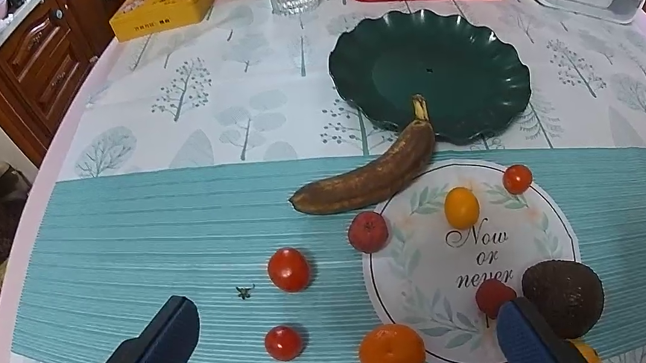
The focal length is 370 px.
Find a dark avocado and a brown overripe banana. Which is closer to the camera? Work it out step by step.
Dark avocado: pixel (564, 297), depth ≈ 23.2 cm
Brown overripe banana: pixel (371, 177), depth ≈ 31.7 cm
Compare the depths: 23.2 < 31.7
Closer to the camera: dark avocado
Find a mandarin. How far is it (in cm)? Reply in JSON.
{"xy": [392, 354], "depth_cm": 23.4}
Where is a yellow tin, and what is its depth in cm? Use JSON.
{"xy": [161, 8], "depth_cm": 51.7}
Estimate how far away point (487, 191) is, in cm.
34.0
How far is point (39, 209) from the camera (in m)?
0.362
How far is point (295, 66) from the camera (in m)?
0.456
